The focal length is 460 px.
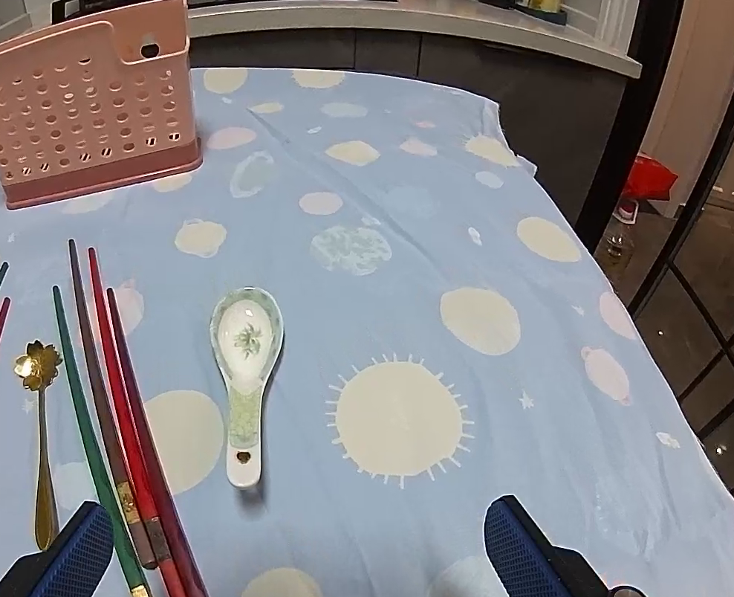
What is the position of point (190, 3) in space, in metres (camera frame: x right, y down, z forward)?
(-0.297, -0.575, 0.693)

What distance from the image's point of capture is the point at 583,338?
0.878ft

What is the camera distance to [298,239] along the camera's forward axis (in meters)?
0.30

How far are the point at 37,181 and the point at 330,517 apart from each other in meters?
0.35

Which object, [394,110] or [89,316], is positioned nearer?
[89,316]

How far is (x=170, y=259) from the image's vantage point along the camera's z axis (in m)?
0.27

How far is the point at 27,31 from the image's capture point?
84.1 centimetres

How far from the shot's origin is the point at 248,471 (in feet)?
0.51

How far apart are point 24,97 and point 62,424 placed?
0.26 m

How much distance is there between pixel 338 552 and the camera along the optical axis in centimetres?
16.3

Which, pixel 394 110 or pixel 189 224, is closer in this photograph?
pixel 189 224

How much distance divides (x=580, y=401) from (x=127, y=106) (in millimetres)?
366

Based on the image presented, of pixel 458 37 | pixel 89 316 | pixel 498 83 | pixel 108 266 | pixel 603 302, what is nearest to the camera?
pixel 89 316

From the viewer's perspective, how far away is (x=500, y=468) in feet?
0.65

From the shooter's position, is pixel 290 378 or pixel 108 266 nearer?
pixel 290 378

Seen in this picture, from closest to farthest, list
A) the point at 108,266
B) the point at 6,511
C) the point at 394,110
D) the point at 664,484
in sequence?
the point at 6,511 → the point at 664,484 → the point at 108,266 → the point at 394,110

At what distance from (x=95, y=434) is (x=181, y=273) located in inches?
4.49

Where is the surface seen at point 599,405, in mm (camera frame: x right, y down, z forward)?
(134, 54, 233)

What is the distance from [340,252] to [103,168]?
21.4cm

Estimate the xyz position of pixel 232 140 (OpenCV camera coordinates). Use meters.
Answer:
(-0.118, -0.148, 0.394)

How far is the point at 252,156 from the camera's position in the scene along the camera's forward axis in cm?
37.3

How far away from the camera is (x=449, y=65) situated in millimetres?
798

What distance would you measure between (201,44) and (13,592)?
2.680ft
